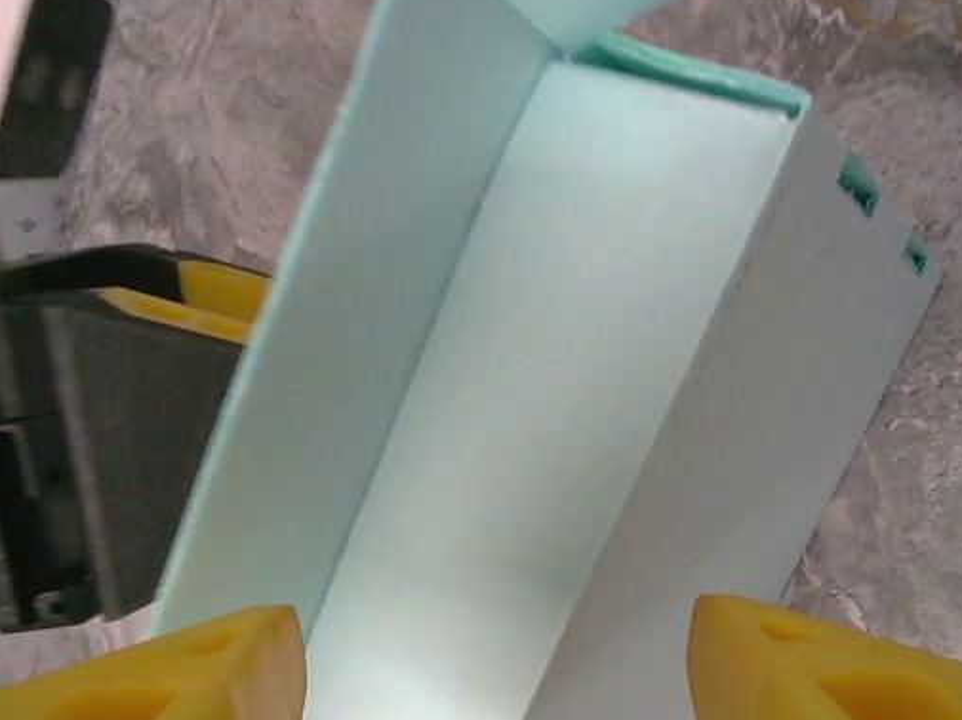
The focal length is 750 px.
How much do the fingers need to go left or right to get in line with the box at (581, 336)? Answer in a sentence.
Answer:
The lateral move that lines the hand up with the box is 1.2 cm right.
How far ahead of the fingertips, in the direction they point, is the box? Answer in a sentence.
Answer:
The remaining forward travel before the fingers are even with the box is 2.5 cm.
